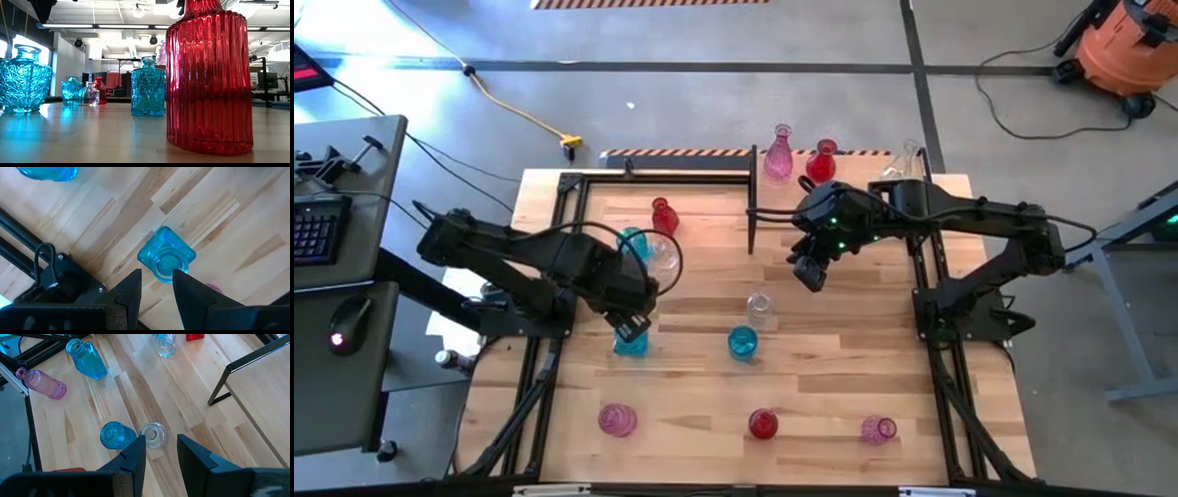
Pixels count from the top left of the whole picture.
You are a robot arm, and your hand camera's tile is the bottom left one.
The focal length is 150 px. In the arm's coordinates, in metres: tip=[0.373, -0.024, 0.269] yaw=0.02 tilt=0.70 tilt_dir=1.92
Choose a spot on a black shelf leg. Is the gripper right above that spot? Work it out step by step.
Black shelf leg: pixel (217, 388)
Going straight down, the gripper lands at: (181, 454)
Gap right in the image ≈ 0.079 m
Gap up in the image ≈ 0.117 m
Image right, in the arm's axes = (cos(yaw), sin(yaw)) = (cos(0.02), sin(0.02)) = (1.000, 0.020)
Image up, in the arm's axes = (-sin(yaw), cos(yaw)) = (-0.020, 1.000)
Move = gap right × image right + gap up × image up = 0.079 × (1.000, 0.020) + 0.117 × (-0.020, 1.000) = (0.077, 0.119) m
Goal = tip + move = (0.373, -0.024) + (0.077, 0.119) = (0.450, 0.095) m
Distance to move = √(0.077² + 0.119²) = 0.142 m
Lined up (within 0.02 m)? 0.142 ≥ 0.02, so no
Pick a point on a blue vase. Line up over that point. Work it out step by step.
Blue vase: pixel (115, 434)
Going straight down, the gripper lands at: (181, 454)
Gap right in the image ≈ -0.132 m
Gap up in the image ≈ 0.039 m
Image right, in the arm's axes = (cos(yaw), sin(yaw)) = (cos(0.02), sin(0.02)) = (1.000, 0.020)
Image up, in the arm's axes = (-sin(yaw), cos(yaw)) = (-0.020, 1.000)
Move = gap right × image right + gap up × image up = -0.132 × (1.000, 0.020) + 0.039 × (-0.020, 1.000) = (-0.133, 0.036) m
Goal = tip + move = (0.373, -0.024) + (-0.133, 0.036) = (0.240, 0.012) m
Distance to move = √((-0.133)² + 0.036²) = 0.138 m
Lined up already (within 0.02 m)? 0.138 ≥ 0.02, so no
